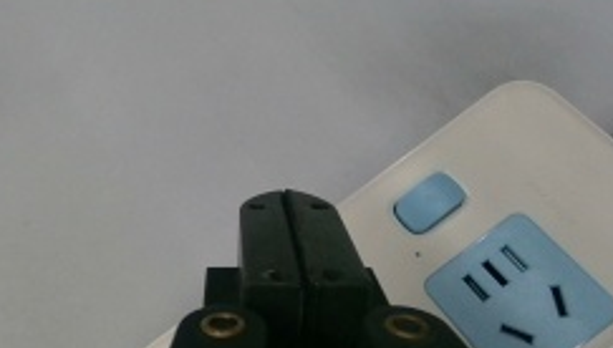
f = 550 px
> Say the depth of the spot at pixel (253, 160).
The depth is 20.2 cm.
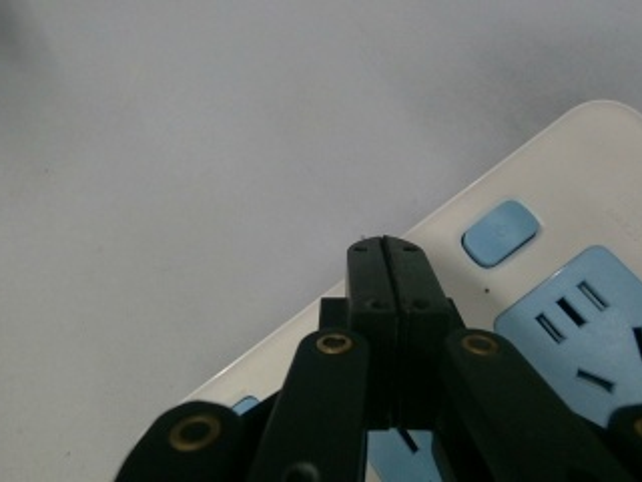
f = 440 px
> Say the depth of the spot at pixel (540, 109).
The depth is 14.8 cm.
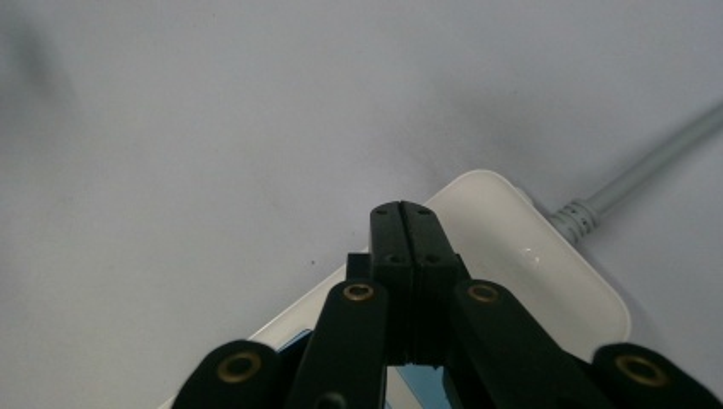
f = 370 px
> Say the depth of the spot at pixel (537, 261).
The depth is 11.8 cm.
